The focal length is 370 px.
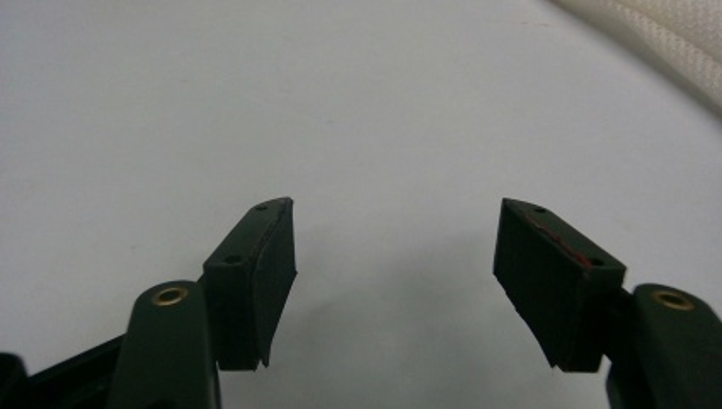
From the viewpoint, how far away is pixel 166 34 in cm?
21.1

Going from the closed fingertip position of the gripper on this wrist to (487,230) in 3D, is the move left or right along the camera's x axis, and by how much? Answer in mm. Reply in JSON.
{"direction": "right", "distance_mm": 37}

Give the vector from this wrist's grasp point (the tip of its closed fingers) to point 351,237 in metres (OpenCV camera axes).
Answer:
(-0.013, 0.004, 0.018)

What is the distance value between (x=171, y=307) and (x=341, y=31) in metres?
0.20

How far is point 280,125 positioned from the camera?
167mm

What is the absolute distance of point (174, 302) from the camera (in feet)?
0.21

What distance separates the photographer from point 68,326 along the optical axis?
0.11 meters

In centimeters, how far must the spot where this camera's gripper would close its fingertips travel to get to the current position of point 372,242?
1.9

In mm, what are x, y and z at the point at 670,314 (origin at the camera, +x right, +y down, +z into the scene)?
(51, 18, 60)

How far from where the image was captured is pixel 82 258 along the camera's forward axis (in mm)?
124

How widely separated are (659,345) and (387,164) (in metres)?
0.11

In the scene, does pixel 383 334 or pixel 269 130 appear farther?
pixel 269 130

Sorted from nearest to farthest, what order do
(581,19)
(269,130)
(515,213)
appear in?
(515,213) → (269,130) → (581,19)

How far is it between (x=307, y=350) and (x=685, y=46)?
10.02 inches

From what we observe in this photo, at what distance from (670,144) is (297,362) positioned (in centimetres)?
18.5

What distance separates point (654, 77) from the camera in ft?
0.65

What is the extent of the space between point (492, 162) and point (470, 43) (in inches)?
3.76

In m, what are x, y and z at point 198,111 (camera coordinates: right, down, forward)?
(-0.076, -0.043, 0.171)

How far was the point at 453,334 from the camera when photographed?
0.366 ft

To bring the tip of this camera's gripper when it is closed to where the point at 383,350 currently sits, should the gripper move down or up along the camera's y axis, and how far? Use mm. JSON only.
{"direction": "down", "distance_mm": 35}

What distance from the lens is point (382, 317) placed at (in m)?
0.11

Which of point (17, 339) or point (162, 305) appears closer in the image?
point (162, 305)

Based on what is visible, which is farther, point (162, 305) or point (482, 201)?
point (482, 201)

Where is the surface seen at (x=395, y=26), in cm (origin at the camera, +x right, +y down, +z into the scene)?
(2.1, -10.8, 22.3)

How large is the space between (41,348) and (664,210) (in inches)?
8.59

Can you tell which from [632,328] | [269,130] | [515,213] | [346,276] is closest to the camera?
[632,328]

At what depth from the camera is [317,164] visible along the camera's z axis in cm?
15.3
